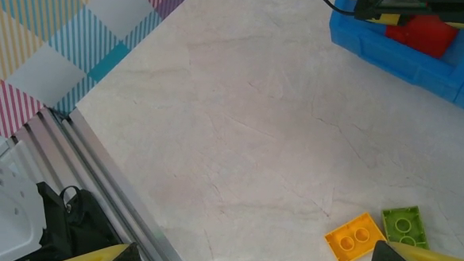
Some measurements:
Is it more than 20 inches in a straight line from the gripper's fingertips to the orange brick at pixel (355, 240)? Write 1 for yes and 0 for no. 0
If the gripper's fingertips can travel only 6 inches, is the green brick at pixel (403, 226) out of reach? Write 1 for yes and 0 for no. 1
